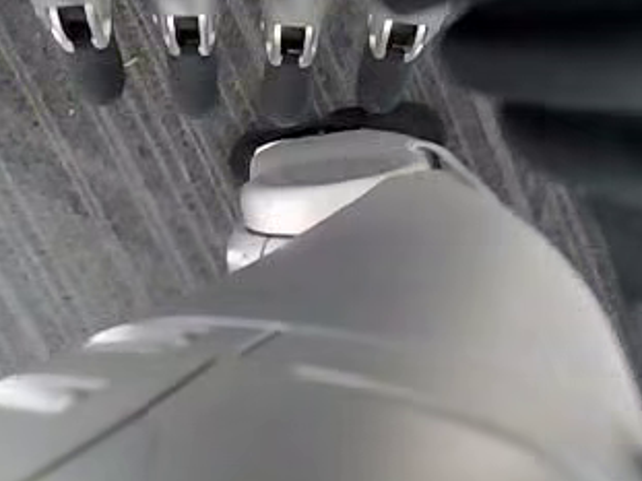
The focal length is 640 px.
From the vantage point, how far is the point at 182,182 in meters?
0.605

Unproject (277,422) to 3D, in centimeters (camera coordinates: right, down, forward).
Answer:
(-0.6, 2.5, 8.7)

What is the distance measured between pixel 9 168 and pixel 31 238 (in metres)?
0.068

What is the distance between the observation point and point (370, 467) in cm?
8.2

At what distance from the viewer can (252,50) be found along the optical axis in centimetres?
59.0

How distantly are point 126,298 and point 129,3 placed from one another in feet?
0.894

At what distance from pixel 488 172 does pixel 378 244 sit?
0.501m

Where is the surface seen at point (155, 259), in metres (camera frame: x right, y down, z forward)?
(-0.159, 0.019, 0.615)

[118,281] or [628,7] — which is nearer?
[628,7]

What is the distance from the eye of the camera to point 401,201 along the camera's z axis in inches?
7.00

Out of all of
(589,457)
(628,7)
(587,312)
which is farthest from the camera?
(587,312)

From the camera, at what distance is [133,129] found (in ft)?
1.949

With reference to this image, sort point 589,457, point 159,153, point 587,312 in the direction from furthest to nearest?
point 159,153 → point 587,312 → point 589,457

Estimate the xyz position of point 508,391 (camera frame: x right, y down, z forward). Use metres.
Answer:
(0.028, 0.023, 0.098)

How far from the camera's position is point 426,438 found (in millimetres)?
85

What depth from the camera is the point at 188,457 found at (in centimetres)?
8.2

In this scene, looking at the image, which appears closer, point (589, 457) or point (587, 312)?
point (589, 457)

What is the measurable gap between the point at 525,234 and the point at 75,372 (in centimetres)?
10.9

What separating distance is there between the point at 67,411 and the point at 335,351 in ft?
0.132

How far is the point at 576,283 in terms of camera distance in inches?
5.94

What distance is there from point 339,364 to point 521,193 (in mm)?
561

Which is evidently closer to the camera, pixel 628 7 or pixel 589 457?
pixel 628 7

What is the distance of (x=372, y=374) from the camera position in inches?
3.81
